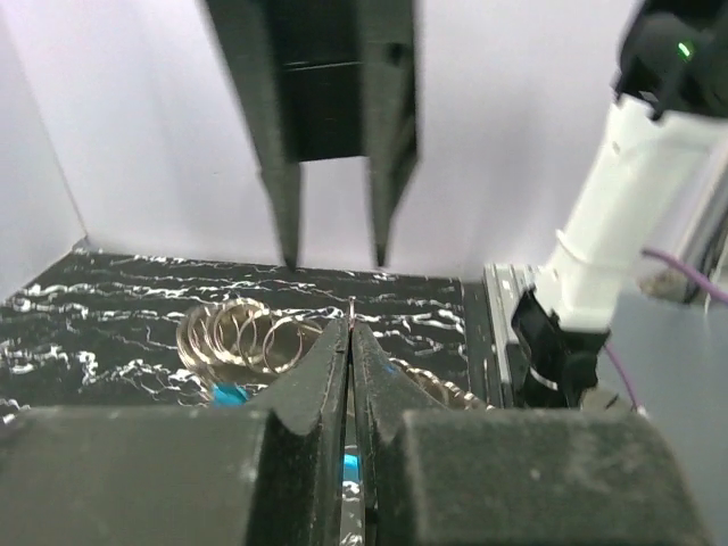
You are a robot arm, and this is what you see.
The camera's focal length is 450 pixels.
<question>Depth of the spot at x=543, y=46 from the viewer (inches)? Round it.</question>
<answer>~22 inches.</answer>
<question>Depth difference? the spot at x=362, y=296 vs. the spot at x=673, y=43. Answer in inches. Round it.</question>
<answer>~16 inches.</answer>
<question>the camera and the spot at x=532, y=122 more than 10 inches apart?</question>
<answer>Yes.</answer>
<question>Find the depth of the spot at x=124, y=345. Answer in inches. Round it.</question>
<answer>~24 inches.</answer>
